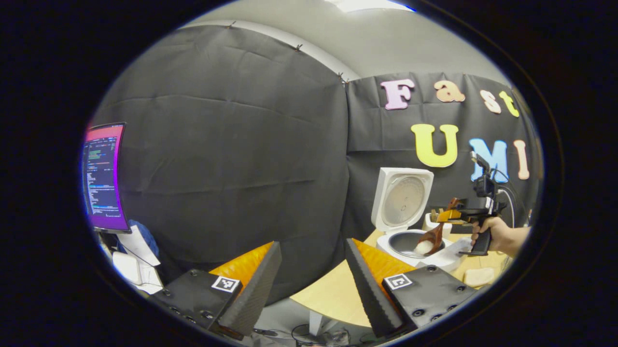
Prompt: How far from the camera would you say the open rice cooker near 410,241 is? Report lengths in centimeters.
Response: 48.1 centimeters

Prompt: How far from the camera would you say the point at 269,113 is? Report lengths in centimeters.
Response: 71.9 centimeters

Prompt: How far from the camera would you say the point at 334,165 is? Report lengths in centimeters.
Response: 112.1 centimeters

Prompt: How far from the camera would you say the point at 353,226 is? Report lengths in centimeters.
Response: 114.1 centimeters

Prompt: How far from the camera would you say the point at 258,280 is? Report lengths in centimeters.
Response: 7.4 centimeters

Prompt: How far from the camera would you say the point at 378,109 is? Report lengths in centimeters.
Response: 108.2 centimeters

